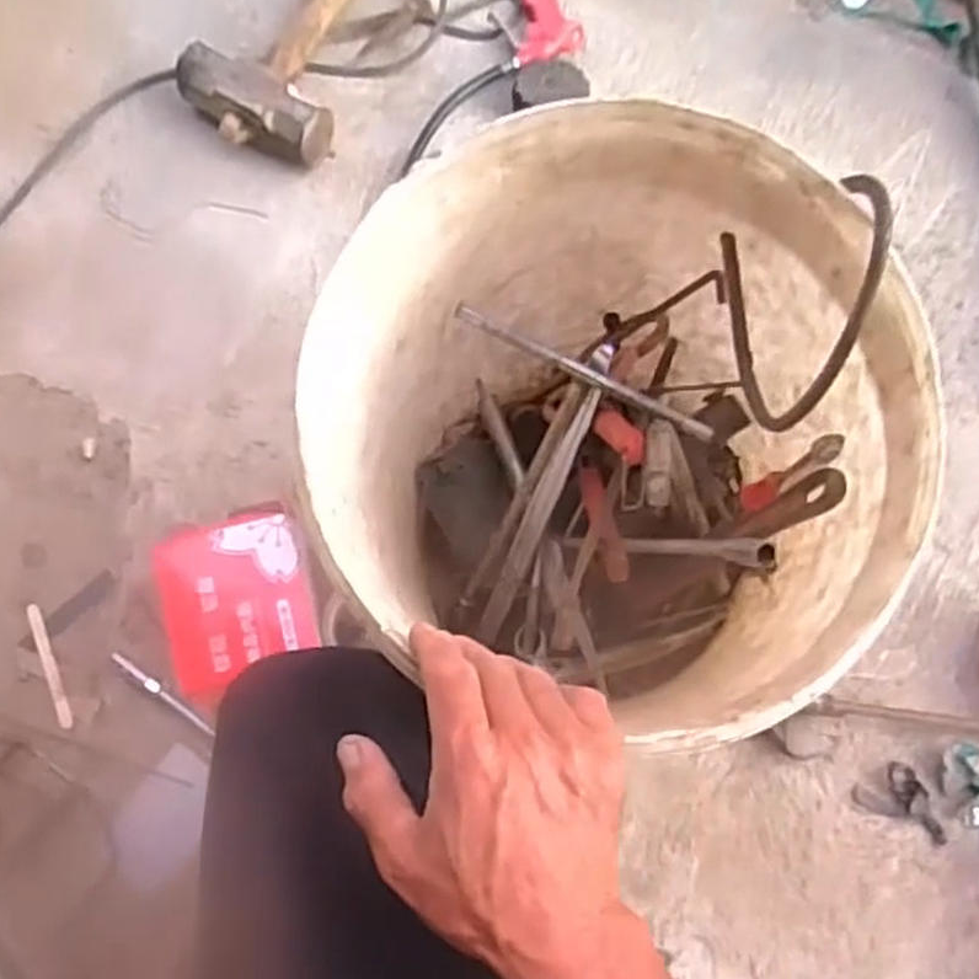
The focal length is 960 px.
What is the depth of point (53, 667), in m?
0.788
